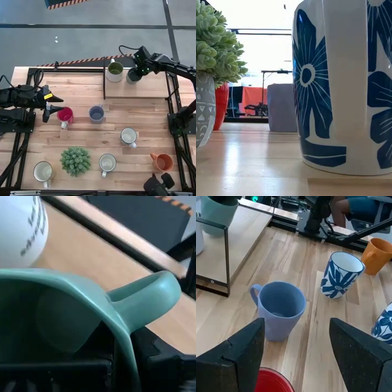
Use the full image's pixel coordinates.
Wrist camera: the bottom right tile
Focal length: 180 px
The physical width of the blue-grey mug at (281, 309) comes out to 9.3 centimetres.
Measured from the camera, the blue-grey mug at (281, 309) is 39.2 centimetres away.
